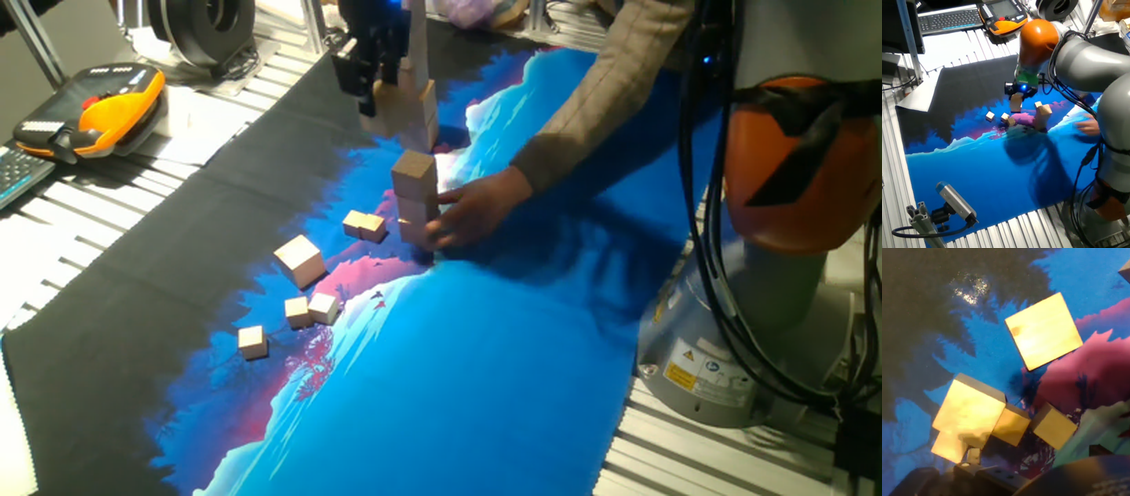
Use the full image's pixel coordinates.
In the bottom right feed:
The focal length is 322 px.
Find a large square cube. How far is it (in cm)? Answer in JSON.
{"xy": [1044, 331], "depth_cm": 27.1}
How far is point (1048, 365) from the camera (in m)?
0.32
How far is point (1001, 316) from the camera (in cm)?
31.8
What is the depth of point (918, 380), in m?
0.33
